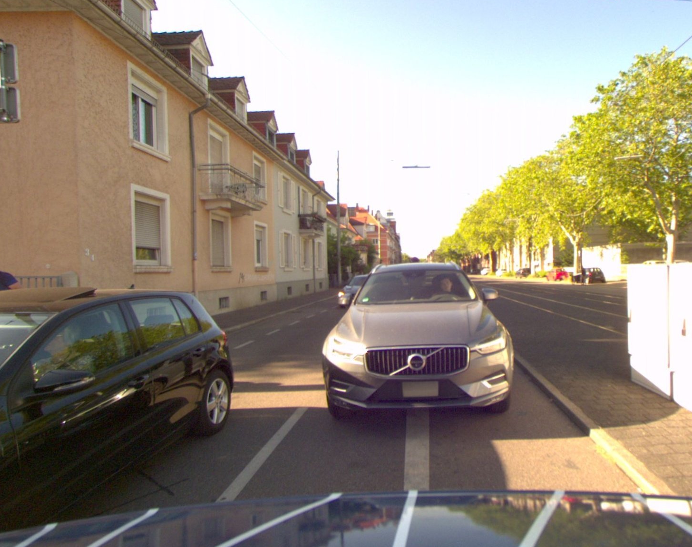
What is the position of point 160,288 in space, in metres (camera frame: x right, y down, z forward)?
(-5.05, 0.43, 13.24)

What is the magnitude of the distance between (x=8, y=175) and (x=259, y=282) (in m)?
11.1

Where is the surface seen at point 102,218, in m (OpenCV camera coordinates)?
(-5.49, -1.28, 11.08)

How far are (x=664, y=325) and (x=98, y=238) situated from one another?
11.3 metres

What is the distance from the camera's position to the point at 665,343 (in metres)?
3.90

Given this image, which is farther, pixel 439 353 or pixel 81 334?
pixel 439 353

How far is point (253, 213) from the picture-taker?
1818 cm

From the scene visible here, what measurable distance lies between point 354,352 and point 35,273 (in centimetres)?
918

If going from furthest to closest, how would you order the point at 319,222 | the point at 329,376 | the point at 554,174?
the point at 554,174, the point at 319,222, the point at 329,376

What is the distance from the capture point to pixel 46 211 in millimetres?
10363

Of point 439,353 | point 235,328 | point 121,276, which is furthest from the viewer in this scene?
point 235,328

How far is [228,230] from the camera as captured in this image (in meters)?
17.7

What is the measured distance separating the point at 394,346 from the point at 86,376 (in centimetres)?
236

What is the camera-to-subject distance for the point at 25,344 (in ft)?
9.96

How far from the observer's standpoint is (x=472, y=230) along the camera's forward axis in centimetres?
7226

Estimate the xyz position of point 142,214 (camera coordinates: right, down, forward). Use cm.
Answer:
(-535, -159, 1281)

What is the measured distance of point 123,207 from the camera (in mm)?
11810

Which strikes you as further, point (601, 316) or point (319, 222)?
point (319, 222)

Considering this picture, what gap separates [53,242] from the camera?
10.4m

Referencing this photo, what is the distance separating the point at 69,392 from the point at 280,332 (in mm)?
9483

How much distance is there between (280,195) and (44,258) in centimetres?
1426

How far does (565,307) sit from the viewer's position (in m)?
14.7

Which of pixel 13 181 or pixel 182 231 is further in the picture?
pixel 182 231
